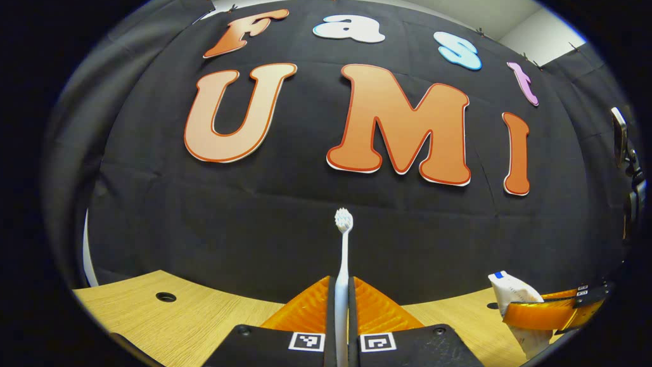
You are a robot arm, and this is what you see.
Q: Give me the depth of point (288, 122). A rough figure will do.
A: 46 cm
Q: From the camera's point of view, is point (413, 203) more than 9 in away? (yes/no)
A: yes
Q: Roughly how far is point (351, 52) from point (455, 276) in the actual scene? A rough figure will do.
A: 84 cm
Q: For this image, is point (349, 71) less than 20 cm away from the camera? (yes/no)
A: no
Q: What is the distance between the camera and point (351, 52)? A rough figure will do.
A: 50 cm
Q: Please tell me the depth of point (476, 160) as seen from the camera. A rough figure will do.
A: 48 cm
